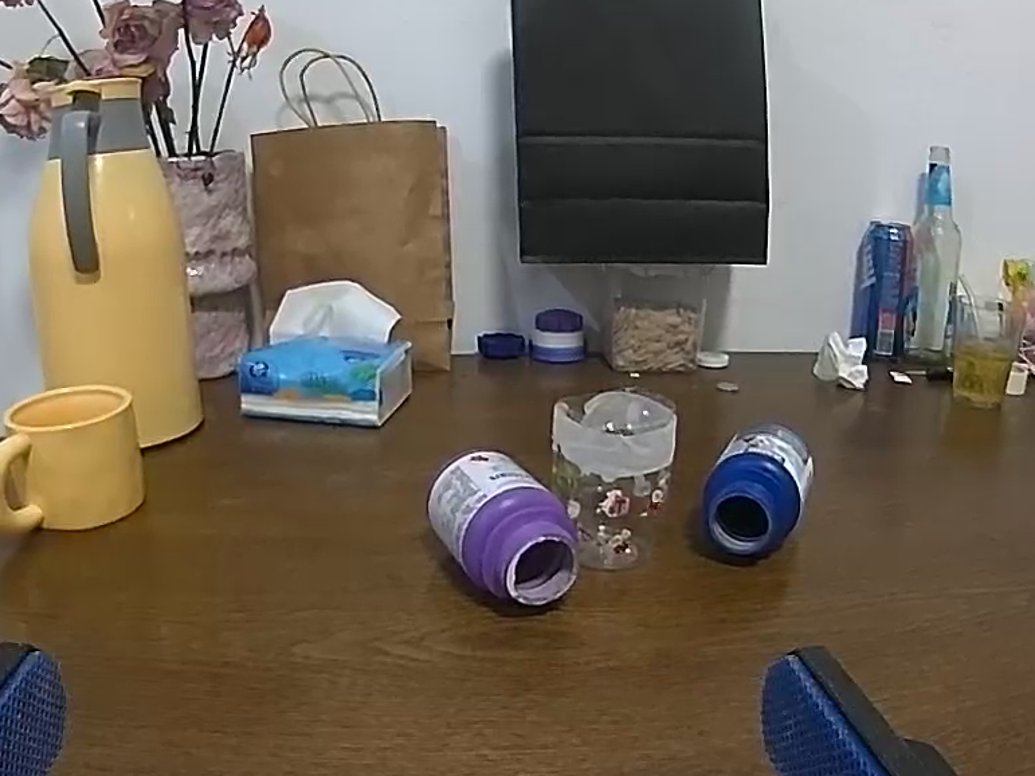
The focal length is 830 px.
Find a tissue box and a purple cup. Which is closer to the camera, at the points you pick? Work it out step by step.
Tissue box: at (326, 372), depth: about 70.6 cm
Purple cup: at (501, 526), depth: about 41.5 cm
Depths: 41.5 < 70.6
Closer to the camera: purple cup
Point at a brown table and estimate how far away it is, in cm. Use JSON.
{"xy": [351, 765], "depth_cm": 32.2}
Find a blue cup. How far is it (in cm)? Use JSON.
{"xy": [749, 490], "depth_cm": 44.7}
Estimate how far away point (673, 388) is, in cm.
80.0
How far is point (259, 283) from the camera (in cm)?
89.4
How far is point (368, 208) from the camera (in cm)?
84.4
